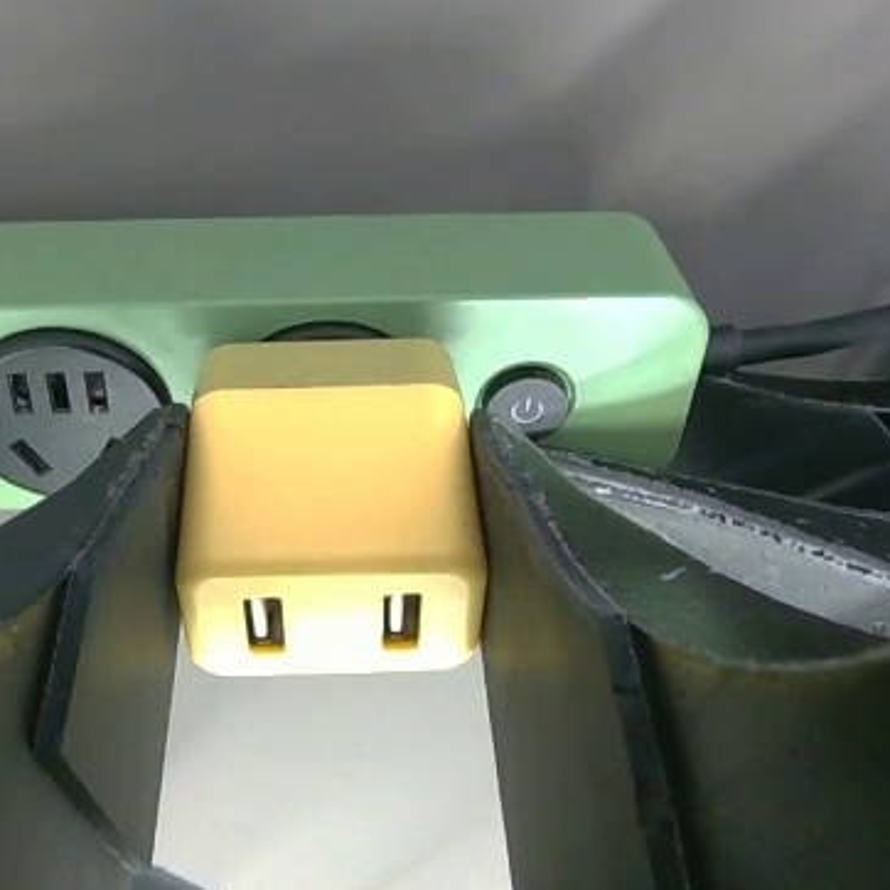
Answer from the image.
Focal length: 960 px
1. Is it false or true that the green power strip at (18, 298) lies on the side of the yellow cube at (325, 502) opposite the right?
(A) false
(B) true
(B)
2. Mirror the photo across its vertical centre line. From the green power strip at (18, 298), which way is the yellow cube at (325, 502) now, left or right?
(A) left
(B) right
(A)
